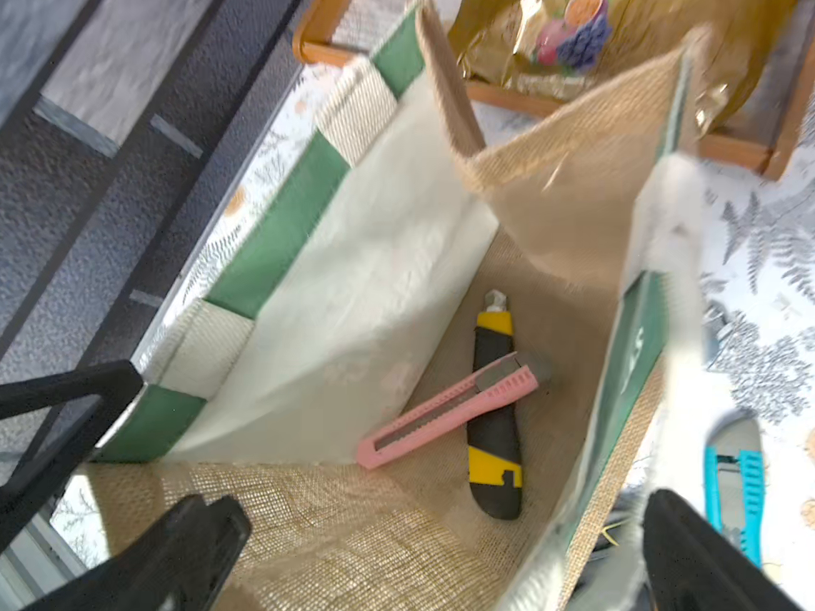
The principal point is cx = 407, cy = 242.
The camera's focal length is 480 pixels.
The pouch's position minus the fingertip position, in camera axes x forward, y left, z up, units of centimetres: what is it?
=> (19.1, 3.2, 4.4)
